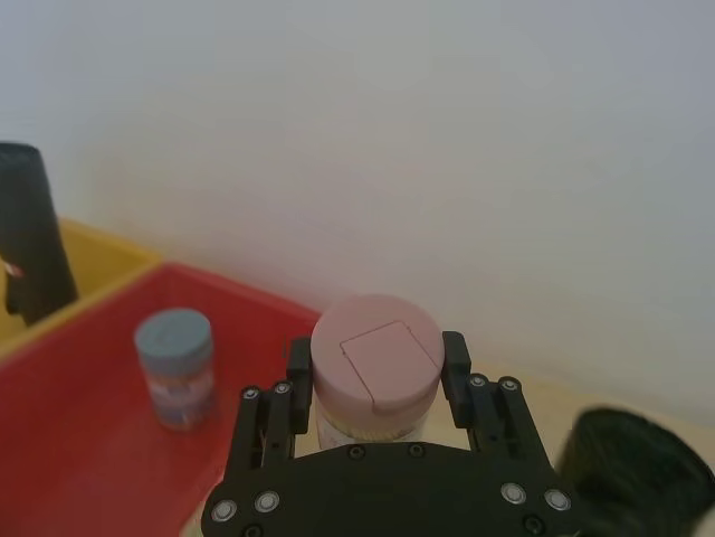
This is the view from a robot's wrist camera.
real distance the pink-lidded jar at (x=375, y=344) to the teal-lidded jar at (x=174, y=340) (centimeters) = 18
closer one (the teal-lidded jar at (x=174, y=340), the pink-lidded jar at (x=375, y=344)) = pink-lidded jar
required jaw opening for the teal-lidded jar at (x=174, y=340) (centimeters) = 4
